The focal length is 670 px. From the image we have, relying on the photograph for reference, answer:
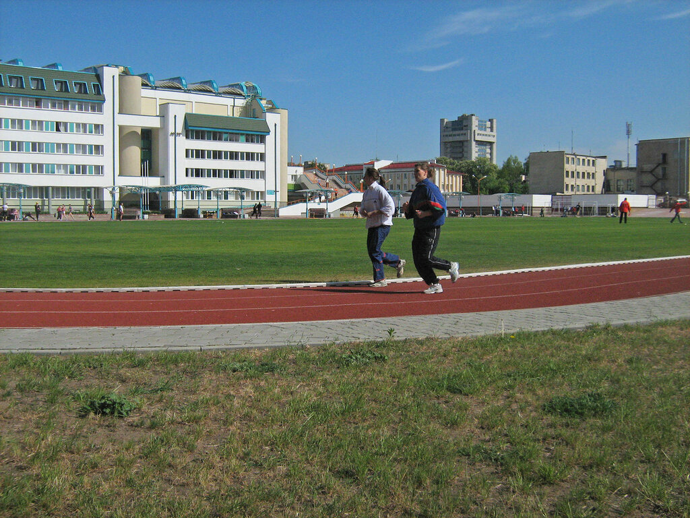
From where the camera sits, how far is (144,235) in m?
32.5

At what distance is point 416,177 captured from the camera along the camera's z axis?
1066 cm

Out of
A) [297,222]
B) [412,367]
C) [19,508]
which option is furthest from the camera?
[297,222]

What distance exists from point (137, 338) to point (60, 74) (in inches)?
3243

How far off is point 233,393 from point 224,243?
2032 cm

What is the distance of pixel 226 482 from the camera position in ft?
11.9

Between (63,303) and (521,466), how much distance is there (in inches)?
317

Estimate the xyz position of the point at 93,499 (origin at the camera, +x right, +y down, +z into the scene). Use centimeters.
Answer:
(-128, 122, 340)

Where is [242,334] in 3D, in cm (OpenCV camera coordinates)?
(-109, 81, 716)

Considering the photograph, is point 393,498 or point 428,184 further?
point 428,184

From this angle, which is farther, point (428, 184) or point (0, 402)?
point (428, 184)

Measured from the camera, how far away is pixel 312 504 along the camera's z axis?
3.42 metres

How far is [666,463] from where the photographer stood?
389cm

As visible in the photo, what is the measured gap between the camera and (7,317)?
874cm

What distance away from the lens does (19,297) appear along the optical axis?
10.5 metres

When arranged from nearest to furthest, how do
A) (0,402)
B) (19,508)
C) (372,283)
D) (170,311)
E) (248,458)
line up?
(19,508), (248,458), (0,402), (170,311), (372,283)

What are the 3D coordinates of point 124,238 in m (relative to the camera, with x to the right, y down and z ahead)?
(-9.59, -0.89, 29.02)

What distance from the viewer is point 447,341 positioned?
6.87 metres

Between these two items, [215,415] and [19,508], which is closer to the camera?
[19,508]

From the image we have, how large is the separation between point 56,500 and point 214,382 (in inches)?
81.0

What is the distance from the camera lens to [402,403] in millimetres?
4863

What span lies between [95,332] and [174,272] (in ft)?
23.6

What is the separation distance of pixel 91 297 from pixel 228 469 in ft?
24.7
